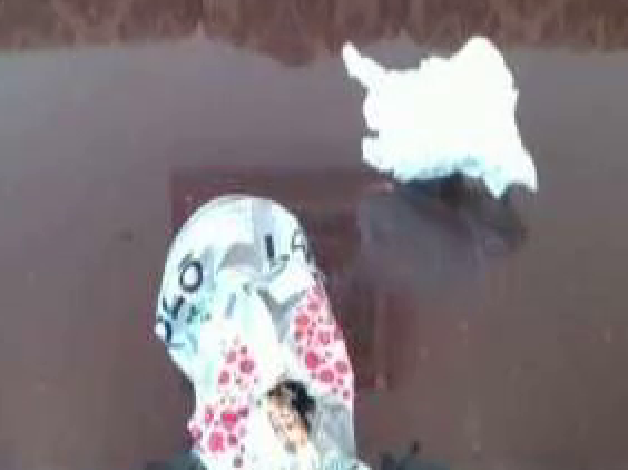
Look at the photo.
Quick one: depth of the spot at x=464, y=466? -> 10.7 inches.
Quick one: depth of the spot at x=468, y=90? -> 16.5 inches.
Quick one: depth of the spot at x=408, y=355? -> 12.3 inches.
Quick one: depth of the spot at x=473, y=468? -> 10.7 inches.
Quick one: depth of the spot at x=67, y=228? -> 14.5 inches.
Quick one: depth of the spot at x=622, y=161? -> 18.0 inches.
